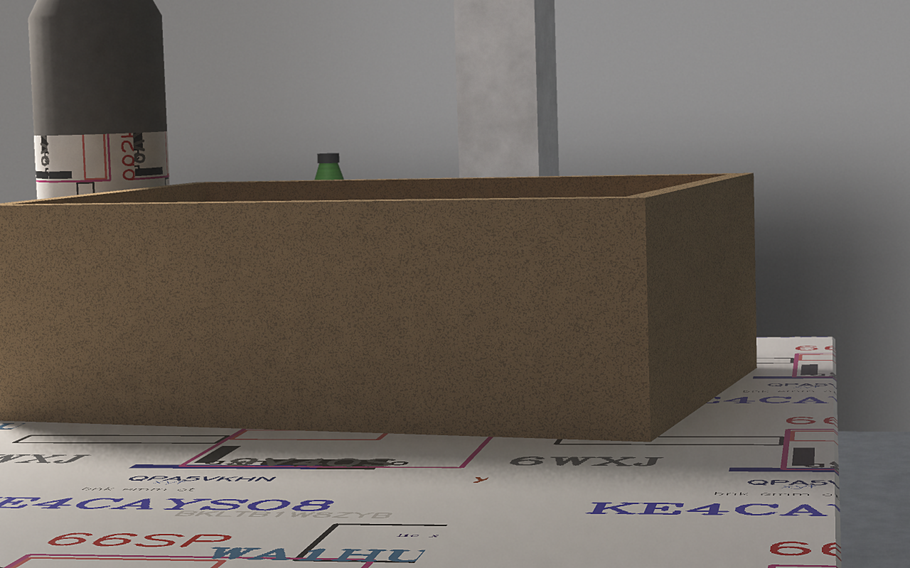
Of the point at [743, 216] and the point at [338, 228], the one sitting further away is the point at [743, 216].
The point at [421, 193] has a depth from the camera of 124.5 cm.
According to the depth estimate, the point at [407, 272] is 98.7 cm from the camera.
